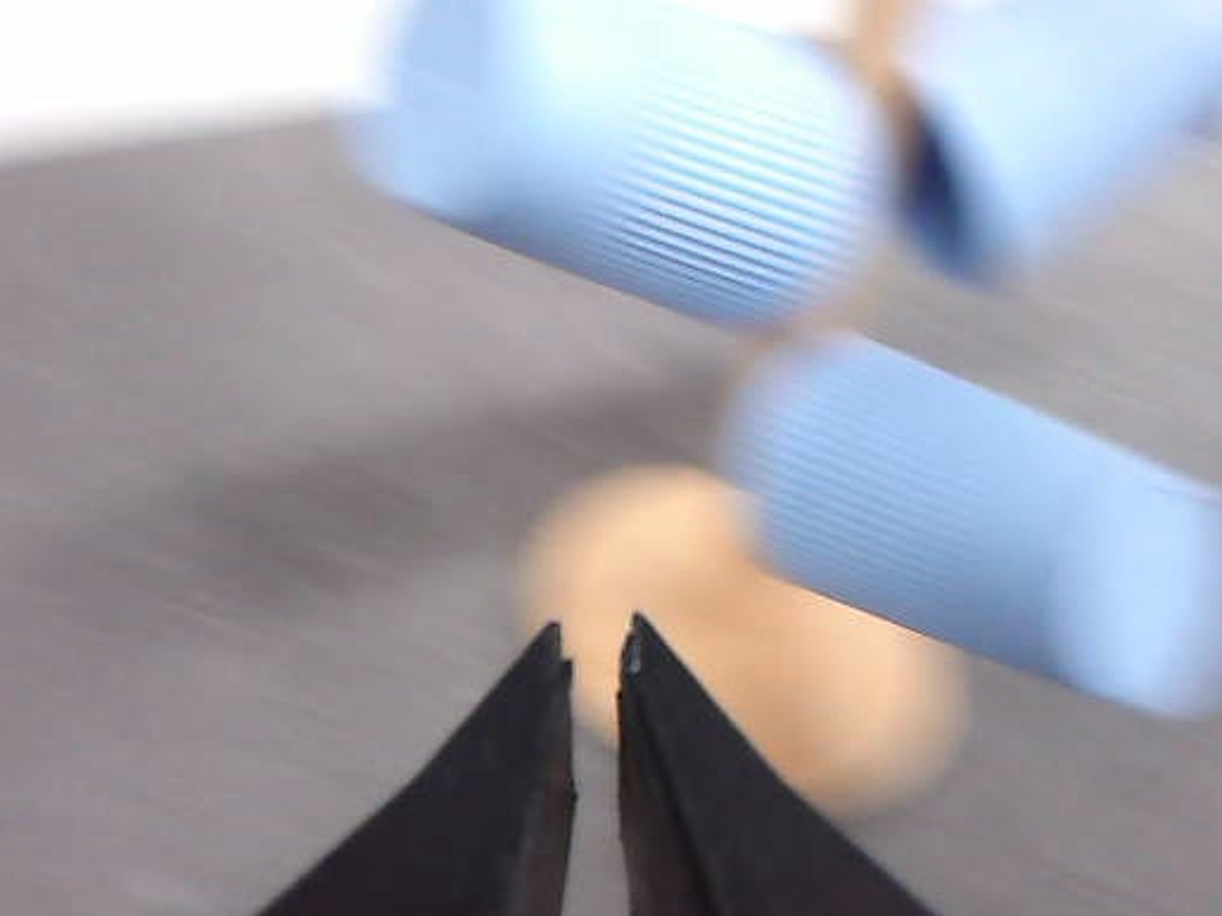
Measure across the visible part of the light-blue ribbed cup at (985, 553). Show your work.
Actual size ≈ 6.3 cm
Opposite edges: (949, 641), (1044, 415)
Apparent size = √((1044 − 949)² + (641 − 415)²) = 245 px
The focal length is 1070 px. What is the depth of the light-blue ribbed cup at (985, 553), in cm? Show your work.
Distance = focal length × actual size ÷ apparent size = 1070 × 6.3 ÷ 245 = 27.5 cm
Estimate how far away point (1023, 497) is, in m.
0.258
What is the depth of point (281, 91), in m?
0.746
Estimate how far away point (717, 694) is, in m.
0.394
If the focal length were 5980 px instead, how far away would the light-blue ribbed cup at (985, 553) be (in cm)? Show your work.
Distance = focal length × actual size ÷ apparent size = 5980 × 6.3 ÷ 245 = 153.8 cm
